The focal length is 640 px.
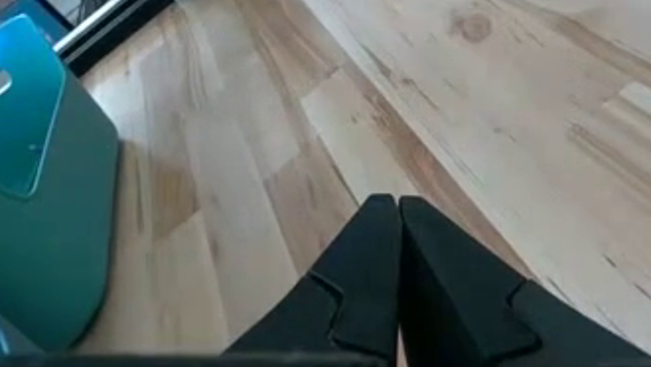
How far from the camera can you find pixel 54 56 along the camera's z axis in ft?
1.636

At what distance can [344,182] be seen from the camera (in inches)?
13.58

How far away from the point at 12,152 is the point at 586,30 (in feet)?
1.595

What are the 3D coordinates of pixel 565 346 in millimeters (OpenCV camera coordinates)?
(23, 15, 61)

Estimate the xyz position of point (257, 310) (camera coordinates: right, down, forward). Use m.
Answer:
(-0.033, 0.062, 0.323)

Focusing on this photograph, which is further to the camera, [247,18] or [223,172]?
[247,18]

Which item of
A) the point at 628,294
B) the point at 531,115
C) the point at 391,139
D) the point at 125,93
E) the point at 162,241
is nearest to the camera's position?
the point at 628,294

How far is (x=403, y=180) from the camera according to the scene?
31.9 cm

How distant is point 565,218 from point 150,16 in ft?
1.953

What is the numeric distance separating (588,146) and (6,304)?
0.994 ft

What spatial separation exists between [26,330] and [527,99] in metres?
0.295

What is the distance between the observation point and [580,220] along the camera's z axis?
0.249m

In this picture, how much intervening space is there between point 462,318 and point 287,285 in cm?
25.8

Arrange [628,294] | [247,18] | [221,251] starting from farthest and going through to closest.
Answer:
[247,18], [221,251], [628,294]

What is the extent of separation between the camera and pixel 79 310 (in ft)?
1.264

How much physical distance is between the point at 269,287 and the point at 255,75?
20.5 cm

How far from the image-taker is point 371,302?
2.77 inches

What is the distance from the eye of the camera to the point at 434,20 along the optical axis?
390 mm

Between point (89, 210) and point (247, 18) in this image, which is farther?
point (247, 18)

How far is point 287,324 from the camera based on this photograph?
0.217 feet

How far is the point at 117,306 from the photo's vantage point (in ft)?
1.301

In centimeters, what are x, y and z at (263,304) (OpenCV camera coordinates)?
(-3.0, 5.9, 32.4)
